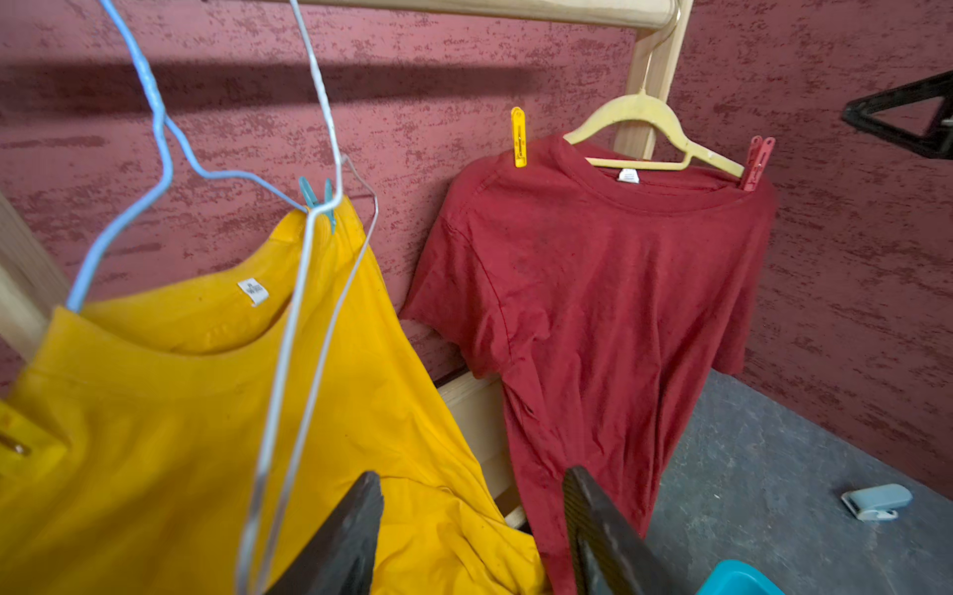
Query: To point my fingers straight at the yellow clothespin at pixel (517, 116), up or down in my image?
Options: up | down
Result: up
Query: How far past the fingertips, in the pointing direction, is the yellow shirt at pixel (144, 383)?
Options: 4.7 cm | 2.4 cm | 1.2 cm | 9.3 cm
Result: 4.7 cm
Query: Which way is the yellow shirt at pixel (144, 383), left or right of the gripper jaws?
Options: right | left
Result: left
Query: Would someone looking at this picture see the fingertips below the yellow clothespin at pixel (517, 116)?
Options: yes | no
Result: yes
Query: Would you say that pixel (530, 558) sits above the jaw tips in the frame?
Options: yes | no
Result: no
